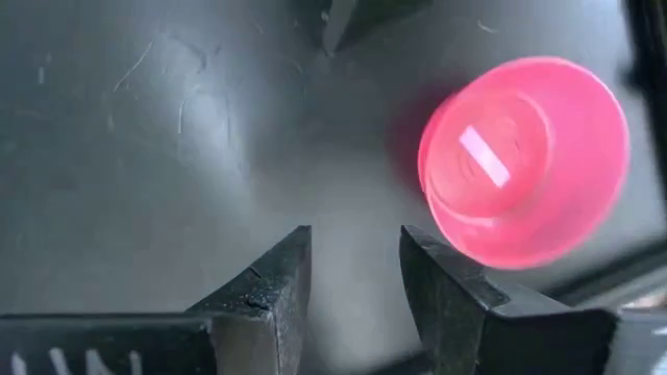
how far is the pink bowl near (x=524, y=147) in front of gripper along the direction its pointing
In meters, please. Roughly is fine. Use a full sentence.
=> The fingertips would draw level with the pink bowl near (x=524, y=147) after a forward move of 0.14 m.
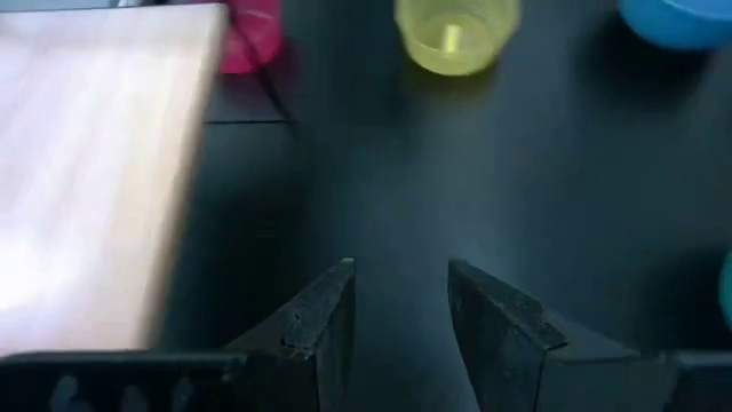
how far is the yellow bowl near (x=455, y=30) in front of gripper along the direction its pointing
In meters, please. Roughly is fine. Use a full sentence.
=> The fingertips would draw level with the yellow bowl near (x=455, y=30) after a forward move of 0.37 m.
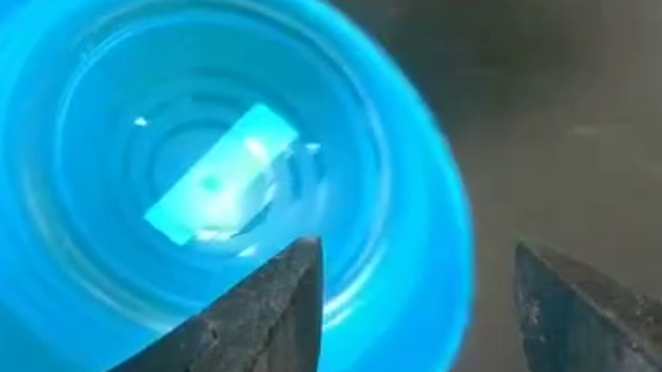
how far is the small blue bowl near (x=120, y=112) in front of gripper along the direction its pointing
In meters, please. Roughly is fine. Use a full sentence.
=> The fingertips would draw level with the small blue bowl near (x=120, y=112) after a forward move of 0.04 m.
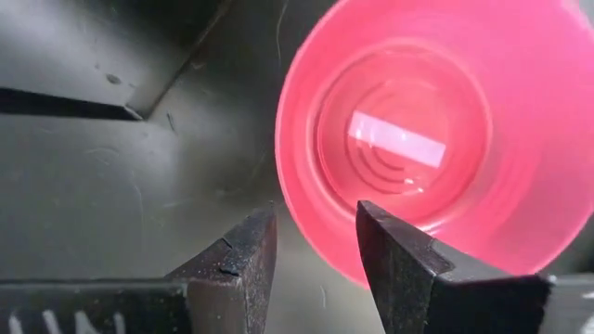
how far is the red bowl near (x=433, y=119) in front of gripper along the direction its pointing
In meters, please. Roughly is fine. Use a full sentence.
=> The fingertips would draw level with the red bowl near (x=433, y=119) after a forward move of 0.06 m.
